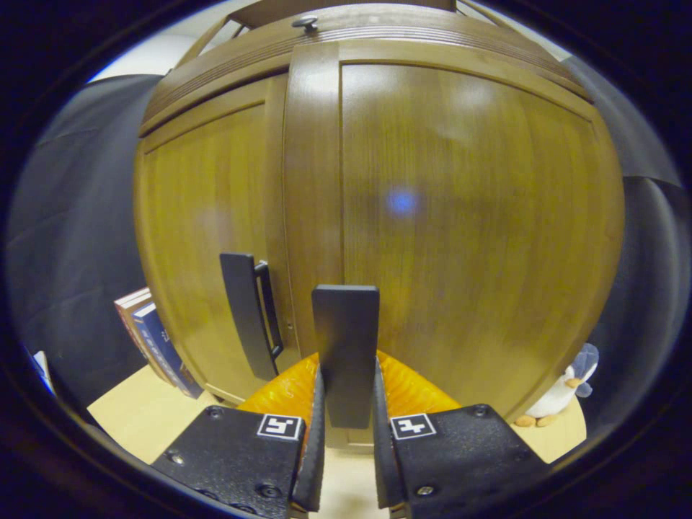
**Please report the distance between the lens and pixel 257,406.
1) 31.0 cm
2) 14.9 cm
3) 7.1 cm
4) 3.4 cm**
3

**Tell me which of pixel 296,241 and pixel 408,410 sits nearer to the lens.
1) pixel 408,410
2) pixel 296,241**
1

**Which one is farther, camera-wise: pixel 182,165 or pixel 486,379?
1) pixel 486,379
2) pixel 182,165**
2

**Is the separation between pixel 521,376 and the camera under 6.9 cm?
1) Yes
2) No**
2

